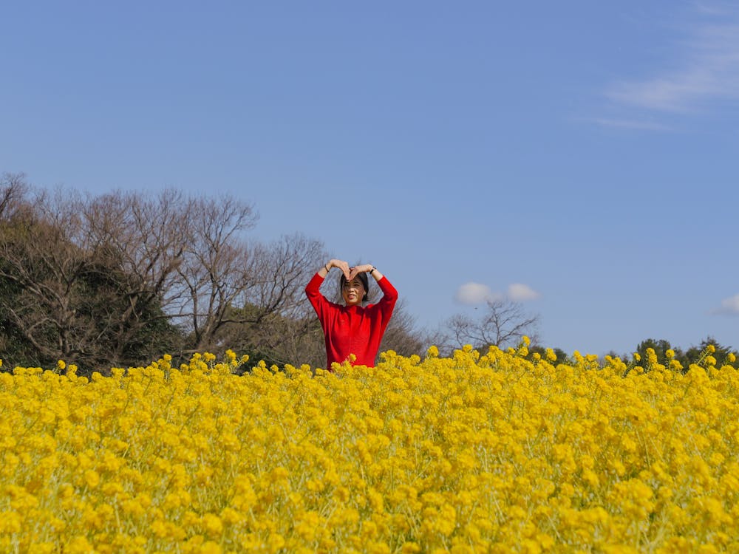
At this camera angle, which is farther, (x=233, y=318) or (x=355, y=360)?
(x=233, y=318)

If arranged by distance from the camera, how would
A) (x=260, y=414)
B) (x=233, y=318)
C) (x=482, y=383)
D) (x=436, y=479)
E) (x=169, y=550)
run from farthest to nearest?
(x=233, y=318) > (x=482, y=383) > (x=260, y=414) > (x=436, y=479) > (x=169, y=550)

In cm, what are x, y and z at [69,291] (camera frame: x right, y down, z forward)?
(-1176, 57, 3380)

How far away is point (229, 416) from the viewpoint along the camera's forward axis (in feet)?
19.4

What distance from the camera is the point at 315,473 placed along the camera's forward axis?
4984mm

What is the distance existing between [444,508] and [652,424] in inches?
81.0

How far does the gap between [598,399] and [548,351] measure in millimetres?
2027

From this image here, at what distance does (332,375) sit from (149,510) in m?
2.99

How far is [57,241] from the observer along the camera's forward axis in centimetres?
3513

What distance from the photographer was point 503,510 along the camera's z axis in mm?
4538

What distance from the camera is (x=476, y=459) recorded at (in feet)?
17.5

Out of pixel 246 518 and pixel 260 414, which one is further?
pixel 260 414

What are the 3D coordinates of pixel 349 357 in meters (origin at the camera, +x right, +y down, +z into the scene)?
(-0.19, 0.79, 8.49)

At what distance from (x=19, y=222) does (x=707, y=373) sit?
33.5 meters

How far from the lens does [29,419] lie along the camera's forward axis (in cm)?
642

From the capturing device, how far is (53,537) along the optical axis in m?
4.30

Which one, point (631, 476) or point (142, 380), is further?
point (142, 380)

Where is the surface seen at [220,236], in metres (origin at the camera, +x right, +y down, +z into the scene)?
(-6.17, -1.70, 35.79)

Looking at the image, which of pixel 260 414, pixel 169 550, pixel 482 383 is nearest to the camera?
pixel 169 550

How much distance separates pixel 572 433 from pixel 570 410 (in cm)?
106

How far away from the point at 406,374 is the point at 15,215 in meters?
33.7

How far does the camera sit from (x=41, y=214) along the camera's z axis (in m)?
36.9

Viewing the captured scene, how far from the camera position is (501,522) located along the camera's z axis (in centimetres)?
450
